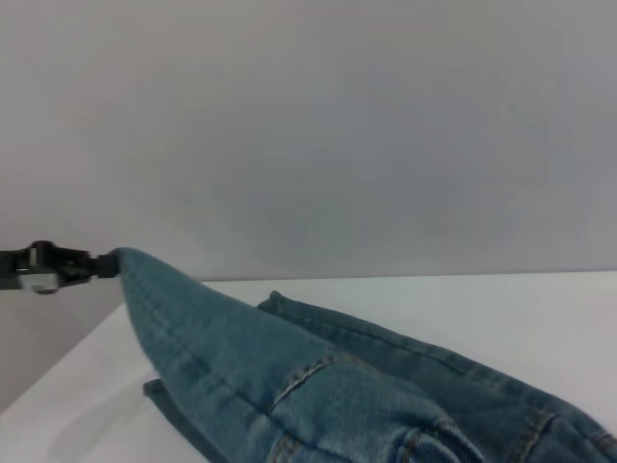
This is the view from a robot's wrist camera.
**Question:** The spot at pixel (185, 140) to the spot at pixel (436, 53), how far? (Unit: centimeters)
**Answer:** About 30.5 centimeters

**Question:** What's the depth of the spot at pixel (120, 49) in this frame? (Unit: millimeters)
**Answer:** About 558 millimeters

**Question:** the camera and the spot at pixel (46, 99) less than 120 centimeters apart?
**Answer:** Yes

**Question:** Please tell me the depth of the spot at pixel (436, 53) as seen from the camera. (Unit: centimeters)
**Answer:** About 38.5 centimeters

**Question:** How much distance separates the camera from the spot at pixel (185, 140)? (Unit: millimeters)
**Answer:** About 602 millimeters

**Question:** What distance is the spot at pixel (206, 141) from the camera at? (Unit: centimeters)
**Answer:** About 58.3 centimeters

